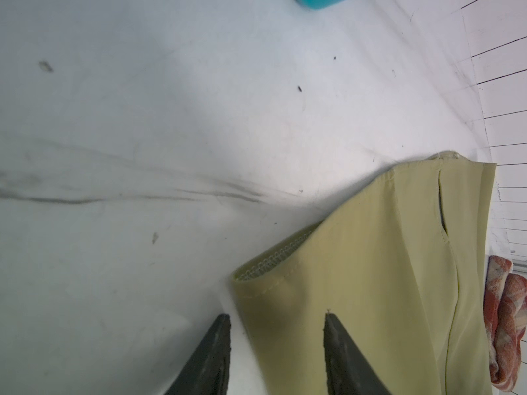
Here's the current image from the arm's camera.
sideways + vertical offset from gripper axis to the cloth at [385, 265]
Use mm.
Right 92 millimetres, then down 34 millimetres.
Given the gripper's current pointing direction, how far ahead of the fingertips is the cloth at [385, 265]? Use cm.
7.0 centimetres.
